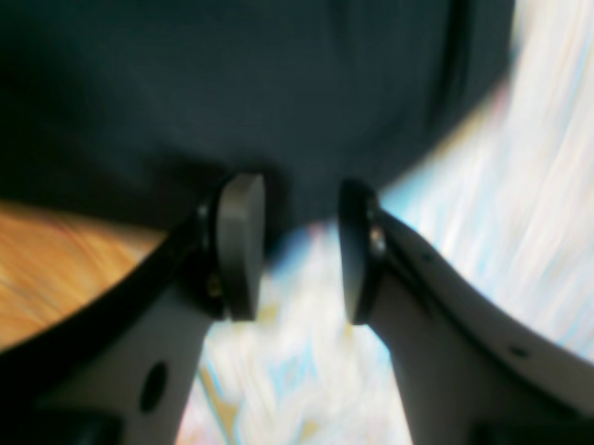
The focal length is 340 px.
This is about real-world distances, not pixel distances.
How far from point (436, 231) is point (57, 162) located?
0.179 m

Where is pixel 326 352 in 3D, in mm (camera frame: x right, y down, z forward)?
(15, 68, 176)

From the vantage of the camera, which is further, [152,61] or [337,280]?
[337,280]

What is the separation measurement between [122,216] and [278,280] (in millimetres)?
75

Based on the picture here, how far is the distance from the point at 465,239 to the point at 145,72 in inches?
6.97

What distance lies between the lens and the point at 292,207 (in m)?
0.160

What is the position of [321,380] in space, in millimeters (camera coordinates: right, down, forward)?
(13, 83, 178)

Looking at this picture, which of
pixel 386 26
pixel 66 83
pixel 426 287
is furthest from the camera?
pixel 386 26

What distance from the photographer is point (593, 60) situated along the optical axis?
18.9cm

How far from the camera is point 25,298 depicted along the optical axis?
138 mm

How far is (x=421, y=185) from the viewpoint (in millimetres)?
175

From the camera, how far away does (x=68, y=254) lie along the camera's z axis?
0.139 metres

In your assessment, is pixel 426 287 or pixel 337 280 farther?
pixel 337 280

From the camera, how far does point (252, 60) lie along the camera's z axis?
0.474ft

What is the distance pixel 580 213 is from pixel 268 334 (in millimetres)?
200

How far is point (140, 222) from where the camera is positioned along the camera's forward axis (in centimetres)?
14.4

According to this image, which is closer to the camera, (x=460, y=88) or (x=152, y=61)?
(x=152, y=61)

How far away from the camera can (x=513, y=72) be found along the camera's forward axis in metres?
0.178

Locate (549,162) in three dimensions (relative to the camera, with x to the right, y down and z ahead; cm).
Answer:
(14.4, -3.4, 19.3)

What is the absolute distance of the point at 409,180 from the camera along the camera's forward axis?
0.173 metres

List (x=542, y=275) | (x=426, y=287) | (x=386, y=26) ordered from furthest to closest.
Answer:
(x=542, y=275) → (x=386, y=26) → (x=426, y=287)

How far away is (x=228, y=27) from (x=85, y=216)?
0.098 metres

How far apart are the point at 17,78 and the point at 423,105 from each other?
0.173 metres
